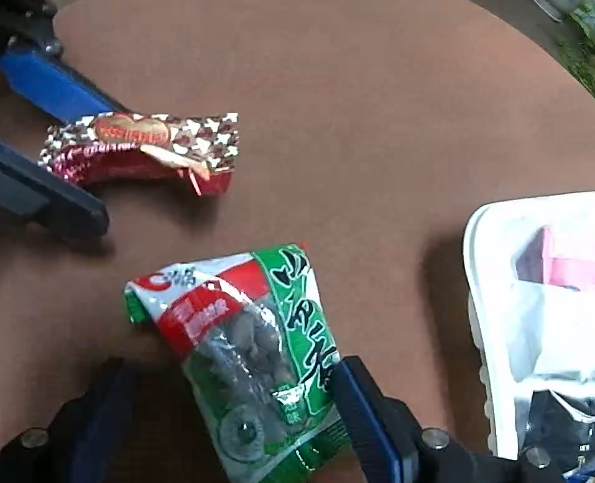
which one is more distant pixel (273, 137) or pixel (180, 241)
pixel (273, 137)
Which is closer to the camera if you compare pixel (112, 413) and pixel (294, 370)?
pixel (112, 413)
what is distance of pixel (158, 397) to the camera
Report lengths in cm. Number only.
10
